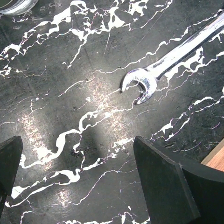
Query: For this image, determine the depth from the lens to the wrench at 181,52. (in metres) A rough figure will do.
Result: 0.28m.
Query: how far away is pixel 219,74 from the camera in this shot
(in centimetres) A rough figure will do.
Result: 29cm.
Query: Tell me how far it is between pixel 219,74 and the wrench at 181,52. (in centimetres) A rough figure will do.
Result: 6cm.
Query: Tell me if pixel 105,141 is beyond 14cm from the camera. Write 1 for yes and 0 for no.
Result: 1
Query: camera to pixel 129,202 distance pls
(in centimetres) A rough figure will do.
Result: 27cm.
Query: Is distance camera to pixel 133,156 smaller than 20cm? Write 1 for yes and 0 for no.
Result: 0
